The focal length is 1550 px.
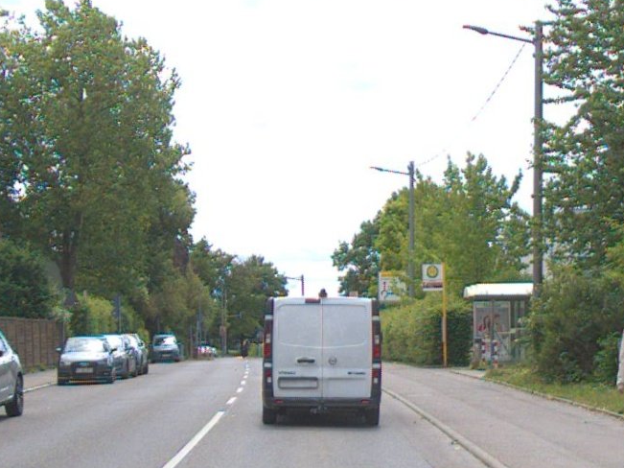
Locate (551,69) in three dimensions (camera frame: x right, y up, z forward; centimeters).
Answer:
(643, 418, 4152)

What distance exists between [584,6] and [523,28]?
1637 mm

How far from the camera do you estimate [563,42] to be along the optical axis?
39.7m

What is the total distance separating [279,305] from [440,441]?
144 inches

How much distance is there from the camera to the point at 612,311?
35.4 meters

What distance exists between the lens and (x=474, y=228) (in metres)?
59.1

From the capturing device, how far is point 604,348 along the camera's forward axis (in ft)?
117

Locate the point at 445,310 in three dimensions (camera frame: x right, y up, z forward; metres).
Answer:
(4.80, -2.61, 55.42)

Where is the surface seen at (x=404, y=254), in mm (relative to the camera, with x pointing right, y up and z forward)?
(4633, -1007, 77275)

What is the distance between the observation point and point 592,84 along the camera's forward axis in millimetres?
41102

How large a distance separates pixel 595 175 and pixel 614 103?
2.64m

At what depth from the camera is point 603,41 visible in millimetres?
39596

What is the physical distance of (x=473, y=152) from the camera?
61.2 metres

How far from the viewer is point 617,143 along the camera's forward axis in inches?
1359

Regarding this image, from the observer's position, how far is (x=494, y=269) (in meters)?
60.7
